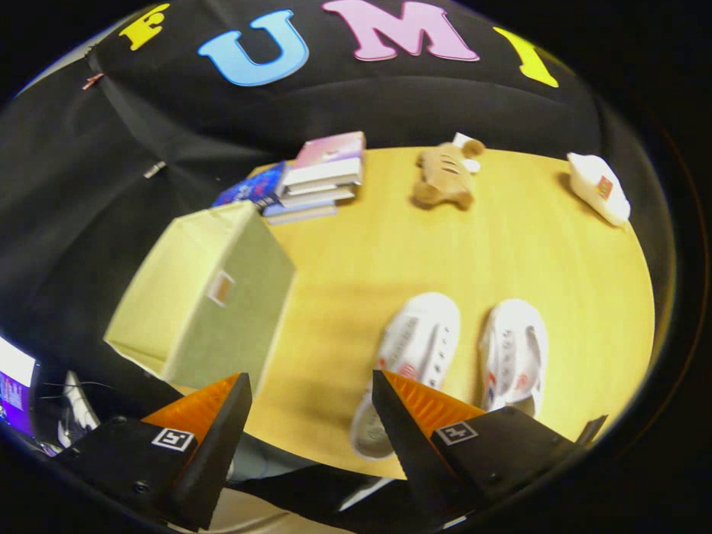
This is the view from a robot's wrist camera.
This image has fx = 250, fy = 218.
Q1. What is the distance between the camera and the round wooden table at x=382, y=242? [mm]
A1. 439 millimeters from the camera.

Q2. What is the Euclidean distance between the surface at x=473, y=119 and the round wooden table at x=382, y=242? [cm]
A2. Around 55.3 centimeters, point to point.

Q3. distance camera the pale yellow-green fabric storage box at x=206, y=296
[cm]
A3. It's roughly 22.9 centimeters from the lens.

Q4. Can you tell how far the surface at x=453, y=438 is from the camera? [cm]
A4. Close to 6.2 centimeters.

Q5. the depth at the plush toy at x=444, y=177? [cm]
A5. Depth: 41.8 centimeters.

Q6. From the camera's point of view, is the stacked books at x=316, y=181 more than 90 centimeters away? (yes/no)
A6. No

